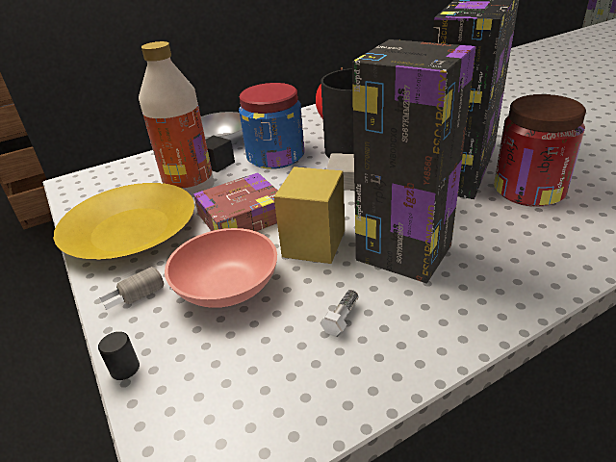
Range to the point at (140, 239)? I need it in cm.
53.9cm
Range to the plug located at (134, 288)? I need it in cm.
45.0cm
Range to the jar located at (271, 125)? I need it in cm.
61.8cm
Range to the plate located at (123, 220)? I need it in cm.
57.2cm
Range to the block located at (311, 214)? I need it in cm.
45.6cm
